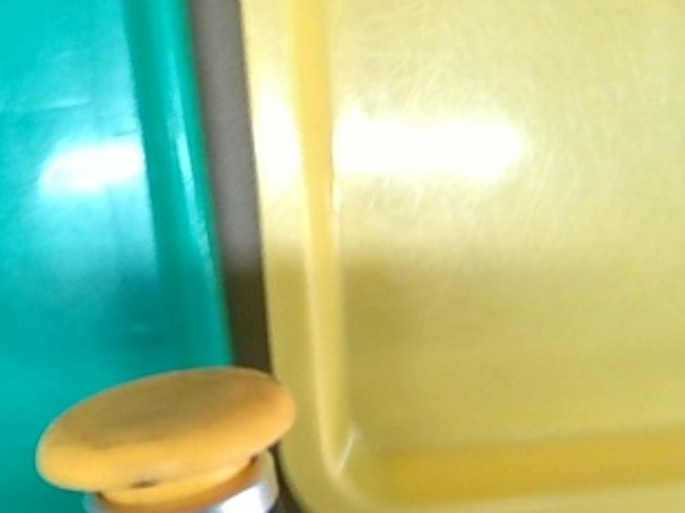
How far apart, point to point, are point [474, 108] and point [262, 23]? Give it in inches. 3.0
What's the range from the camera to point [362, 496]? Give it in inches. 10.4
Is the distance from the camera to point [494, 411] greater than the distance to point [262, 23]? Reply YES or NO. YES.
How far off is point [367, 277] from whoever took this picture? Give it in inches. 11.2
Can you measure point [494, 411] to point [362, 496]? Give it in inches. 2.2
